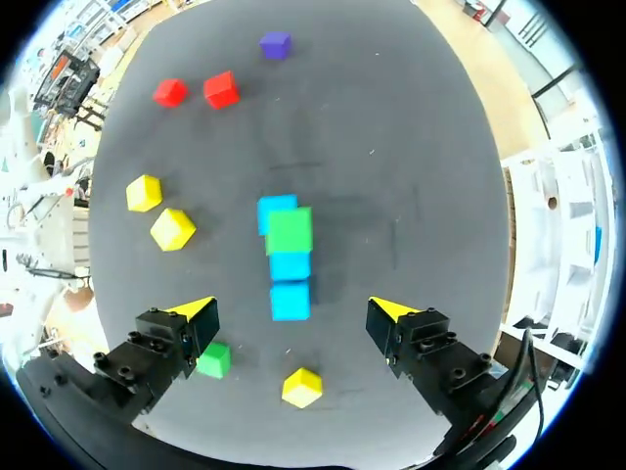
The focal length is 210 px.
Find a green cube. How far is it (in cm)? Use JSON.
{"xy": [290, 234], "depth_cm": 14.0}
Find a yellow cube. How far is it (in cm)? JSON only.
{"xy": [172, 229], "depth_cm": 17.5}
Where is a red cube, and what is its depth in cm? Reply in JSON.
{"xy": [220, 92], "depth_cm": 18.1}
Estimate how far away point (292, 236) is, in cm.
14.0
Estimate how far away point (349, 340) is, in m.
0.193
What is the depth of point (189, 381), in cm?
20.2
